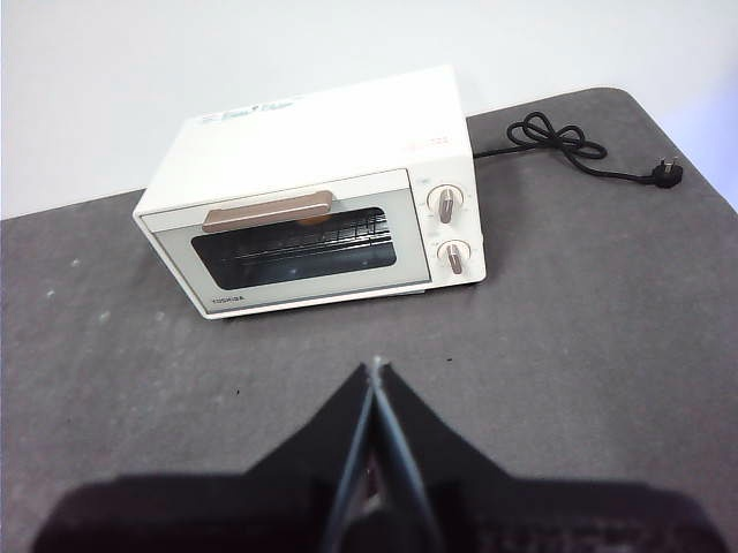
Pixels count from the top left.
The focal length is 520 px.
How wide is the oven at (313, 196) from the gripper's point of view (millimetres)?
356
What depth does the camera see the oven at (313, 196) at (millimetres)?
519
